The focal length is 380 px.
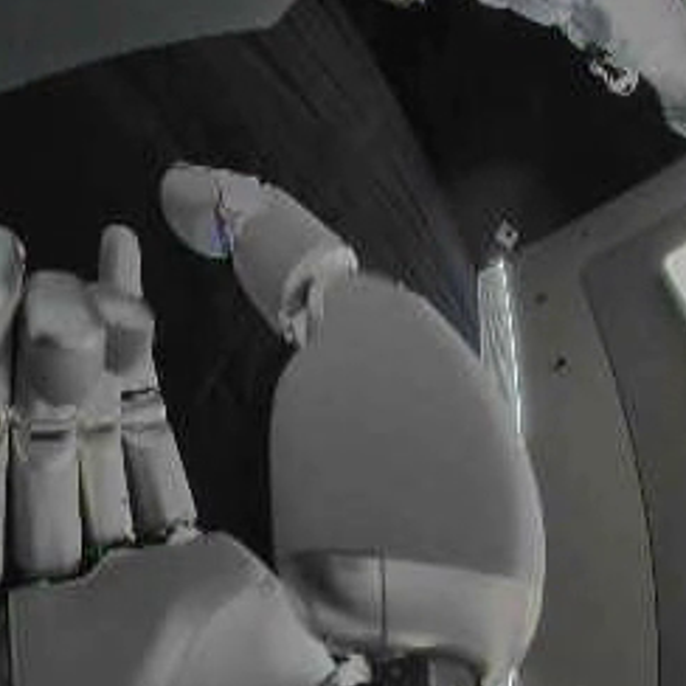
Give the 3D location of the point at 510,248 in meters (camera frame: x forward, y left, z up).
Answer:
(3.116, -1.431, 0.590)

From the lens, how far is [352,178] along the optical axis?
67.26 inches

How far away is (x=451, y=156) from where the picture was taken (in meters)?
2.828

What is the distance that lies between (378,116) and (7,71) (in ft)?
7.321

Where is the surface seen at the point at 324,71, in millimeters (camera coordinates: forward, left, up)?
(1688, 25, 1046)

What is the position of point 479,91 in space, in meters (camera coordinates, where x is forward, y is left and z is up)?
(2.583, -1.102, 1.415)

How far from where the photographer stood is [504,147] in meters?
2.756

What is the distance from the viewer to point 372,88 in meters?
2.189

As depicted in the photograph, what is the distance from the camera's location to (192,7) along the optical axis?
377 mm

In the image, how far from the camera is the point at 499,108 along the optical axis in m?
2.620

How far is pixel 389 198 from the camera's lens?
6.762 ft

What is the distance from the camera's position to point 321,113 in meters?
1.580

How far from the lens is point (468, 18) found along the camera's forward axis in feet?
7.656
